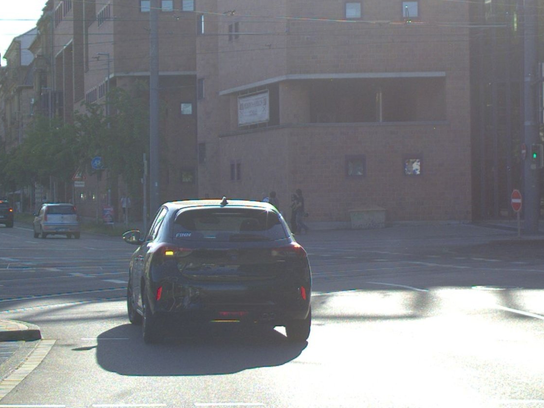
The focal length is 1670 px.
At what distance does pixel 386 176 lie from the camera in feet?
232

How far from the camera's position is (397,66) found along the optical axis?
7049cm

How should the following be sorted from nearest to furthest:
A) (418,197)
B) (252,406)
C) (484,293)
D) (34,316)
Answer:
(252,406) < (34,316) < (484,293) < (418,197)

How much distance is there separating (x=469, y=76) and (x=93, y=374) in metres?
58.1

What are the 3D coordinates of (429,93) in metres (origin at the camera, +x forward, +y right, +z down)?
(73.17, 6.91, -4.83)

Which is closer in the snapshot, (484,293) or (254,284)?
(254,284)

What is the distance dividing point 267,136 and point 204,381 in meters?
63.3

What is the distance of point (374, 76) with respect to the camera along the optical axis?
7143cm

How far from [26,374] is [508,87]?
2289 inches

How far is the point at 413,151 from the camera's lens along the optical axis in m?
70.5

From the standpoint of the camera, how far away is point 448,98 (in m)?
72.4

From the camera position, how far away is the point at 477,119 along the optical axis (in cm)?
7038

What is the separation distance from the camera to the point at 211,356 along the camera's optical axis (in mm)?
15368

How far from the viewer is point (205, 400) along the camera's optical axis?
11.9 m

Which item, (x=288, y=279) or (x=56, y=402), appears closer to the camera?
(x=56, y=402)

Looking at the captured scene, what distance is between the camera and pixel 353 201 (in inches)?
2781

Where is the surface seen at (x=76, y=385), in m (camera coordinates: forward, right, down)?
(12.81, -1.50, 1.39)

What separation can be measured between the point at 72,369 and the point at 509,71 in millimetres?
57917

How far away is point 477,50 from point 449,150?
171 inches

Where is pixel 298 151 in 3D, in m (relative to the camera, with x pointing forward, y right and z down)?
(71.38, 1.12, -2.24)

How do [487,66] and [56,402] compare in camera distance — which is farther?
[487,66]

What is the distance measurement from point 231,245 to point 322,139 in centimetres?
5460

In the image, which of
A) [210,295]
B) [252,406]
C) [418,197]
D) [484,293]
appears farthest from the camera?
[418,197]
